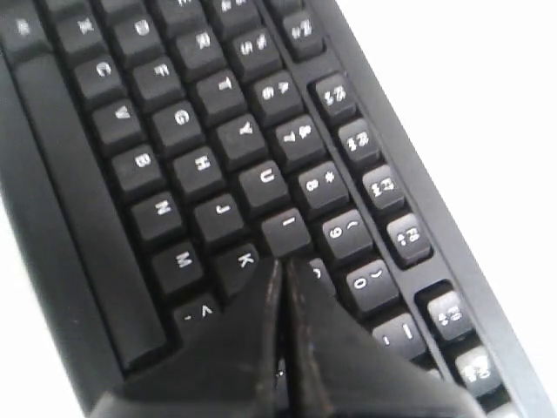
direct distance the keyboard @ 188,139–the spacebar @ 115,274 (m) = 0.052
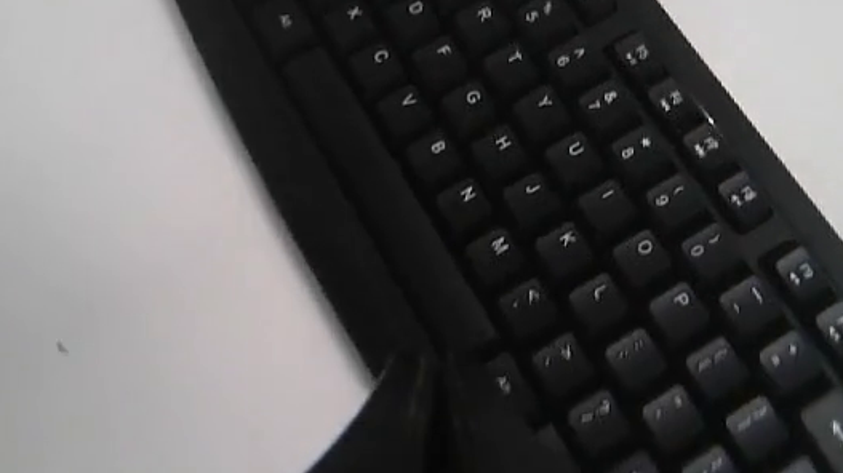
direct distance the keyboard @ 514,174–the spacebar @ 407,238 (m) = 0.040
